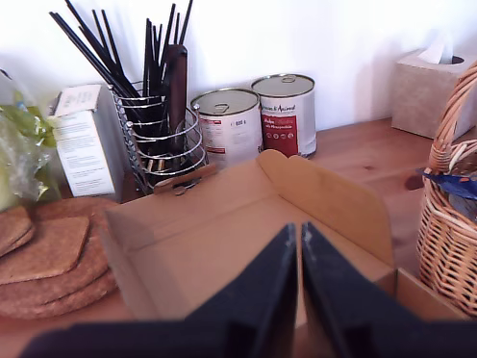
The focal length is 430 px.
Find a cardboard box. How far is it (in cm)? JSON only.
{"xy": [83, 119], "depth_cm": 55.8}
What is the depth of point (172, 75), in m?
0.574
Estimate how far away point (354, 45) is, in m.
0.756
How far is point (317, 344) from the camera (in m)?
0.102
